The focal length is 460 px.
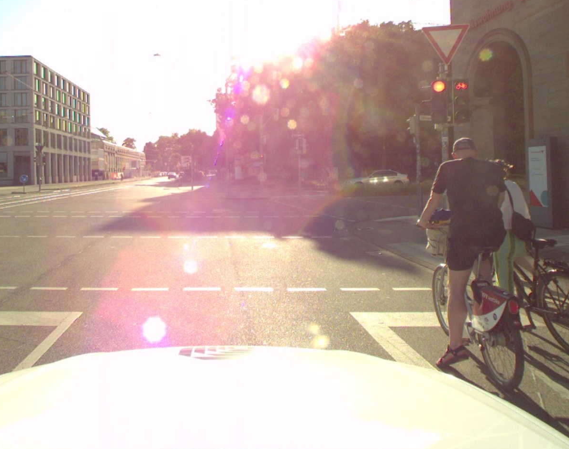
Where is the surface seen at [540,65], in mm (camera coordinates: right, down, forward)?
(5685, -3630, 11303)

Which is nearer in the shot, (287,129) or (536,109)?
(536,109)

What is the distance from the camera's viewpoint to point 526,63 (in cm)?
1165

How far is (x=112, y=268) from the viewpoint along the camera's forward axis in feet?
24.1

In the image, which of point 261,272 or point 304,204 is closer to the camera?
point 261,272

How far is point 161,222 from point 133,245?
14.8 feet

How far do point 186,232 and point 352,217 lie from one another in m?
6.33

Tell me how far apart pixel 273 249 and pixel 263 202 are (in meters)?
12.8

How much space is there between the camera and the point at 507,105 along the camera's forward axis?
14589 millimetres

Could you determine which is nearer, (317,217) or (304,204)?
(317,217)

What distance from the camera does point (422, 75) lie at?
145ft

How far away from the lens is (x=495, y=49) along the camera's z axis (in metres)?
13.5

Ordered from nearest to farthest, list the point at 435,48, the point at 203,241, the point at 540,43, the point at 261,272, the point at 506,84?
the point at 261,272, the point at 435,48, the point at 203,241, the point at 540,43, the point at 506,84

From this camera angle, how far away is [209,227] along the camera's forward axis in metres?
13.2

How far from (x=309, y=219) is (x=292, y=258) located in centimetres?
703

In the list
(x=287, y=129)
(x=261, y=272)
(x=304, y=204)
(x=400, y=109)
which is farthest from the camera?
(x=400, y=109)

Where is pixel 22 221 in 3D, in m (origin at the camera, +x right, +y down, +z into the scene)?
(-8.38, -0.03, 13.71)

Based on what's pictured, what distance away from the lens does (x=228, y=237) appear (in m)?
11.3

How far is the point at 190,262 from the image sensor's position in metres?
8.08

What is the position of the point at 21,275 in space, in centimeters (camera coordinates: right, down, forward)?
(-403, 80, 665)

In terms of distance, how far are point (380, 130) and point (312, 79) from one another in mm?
7684

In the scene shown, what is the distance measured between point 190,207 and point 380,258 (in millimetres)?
12282

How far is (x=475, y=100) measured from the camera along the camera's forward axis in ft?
46.6
